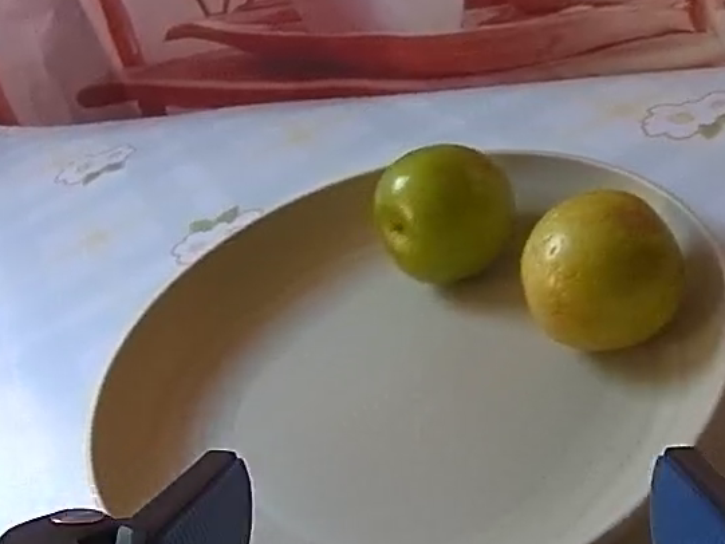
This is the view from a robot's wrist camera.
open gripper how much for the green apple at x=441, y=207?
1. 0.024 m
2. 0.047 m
2. 0.047 m
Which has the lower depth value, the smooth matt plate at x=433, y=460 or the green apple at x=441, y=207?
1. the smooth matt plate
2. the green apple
1. the smooth matt plate
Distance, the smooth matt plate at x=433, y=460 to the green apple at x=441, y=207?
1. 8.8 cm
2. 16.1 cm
1. 8.8 cm
